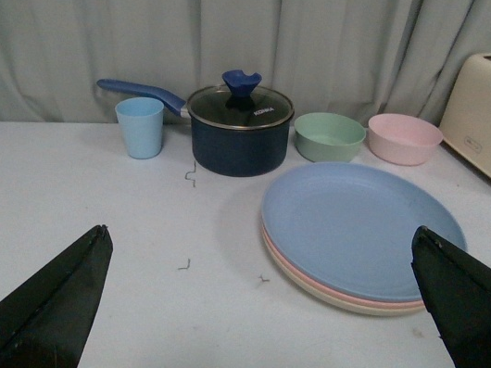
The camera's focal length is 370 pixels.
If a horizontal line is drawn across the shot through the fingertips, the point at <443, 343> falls below it.
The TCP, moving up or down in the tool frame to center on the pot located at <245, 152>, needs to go 20 cm down.
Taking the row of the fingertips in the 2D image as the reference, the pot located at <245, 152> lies above it.
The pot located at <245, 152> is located 44 cm from the end effector's fingertips.
